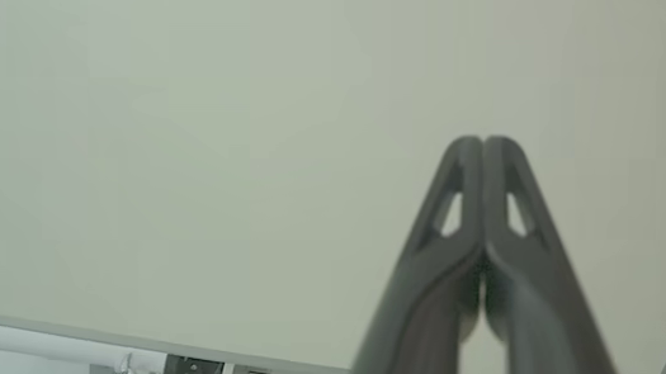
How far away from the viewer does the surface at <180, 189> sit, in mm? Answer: ~876 mm
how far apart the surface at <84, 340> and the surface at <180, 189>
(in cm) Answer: ~35 cm
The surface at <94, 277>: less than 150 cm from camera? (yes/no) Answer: Yes
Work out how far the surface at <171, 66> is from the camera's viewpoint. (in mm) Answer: ~775 mm
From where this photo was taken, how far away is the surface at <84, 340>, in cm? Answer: ~108 cm
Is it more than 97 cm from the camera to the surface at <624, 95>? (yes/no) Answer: No
